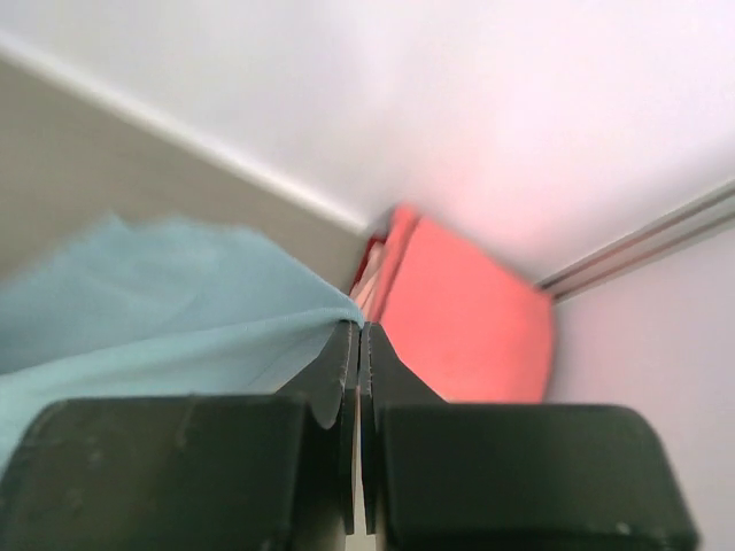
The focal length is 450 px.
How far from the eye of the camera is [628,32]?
0.370 metres

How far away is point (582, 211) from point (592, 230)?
0.121ft

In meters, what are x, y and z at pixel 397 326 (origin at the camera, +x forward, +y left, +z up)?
(0.530, -0.034, -0.061)

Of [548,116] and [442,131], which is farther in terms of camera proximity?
[442,131]

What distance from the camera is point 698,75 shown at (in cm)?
38.2

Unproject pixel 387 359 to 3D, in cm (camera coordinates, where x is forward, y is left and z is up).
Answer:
(10.4, -0.4, -2.0)

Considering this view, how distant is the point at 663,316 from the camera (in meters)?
0.484

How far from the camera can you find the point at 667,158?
455mm

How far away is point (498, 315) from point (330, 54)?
1.231ft

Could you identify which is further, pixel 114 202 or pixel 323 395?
pixel 114 202

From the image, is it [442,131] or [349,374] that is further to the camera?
[442,131]

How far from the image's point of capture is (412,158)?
55.3 centimetres

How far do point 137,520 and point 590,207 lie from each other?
1.933ft

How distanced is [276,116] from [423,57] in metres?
0.206

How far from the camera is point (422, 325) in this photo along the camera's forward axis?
0.544 metres

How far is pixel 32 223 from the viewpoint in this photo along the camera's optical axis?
522 mm

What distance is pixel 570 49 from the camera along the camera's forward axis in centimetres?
39.5

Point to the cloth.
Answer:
(172, 299)
